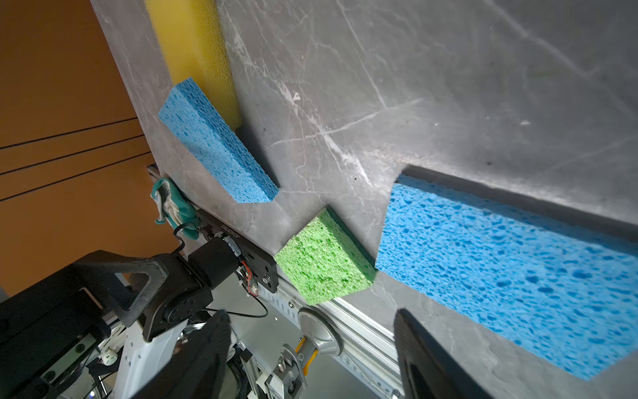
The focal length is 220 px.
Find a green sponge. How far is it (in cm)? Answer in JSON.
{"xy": [326, 263], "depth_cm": 20.8}
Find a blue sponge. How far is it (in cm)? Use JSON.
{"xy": [548, 287], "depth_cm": 11.1}
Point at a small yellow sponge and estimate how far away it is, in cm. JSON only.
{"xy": [184, 21], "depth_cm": 17.6}
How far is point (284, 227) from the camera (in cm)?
26.4
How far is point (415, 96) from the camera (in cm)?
12.4
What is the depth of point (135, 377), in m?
0.30
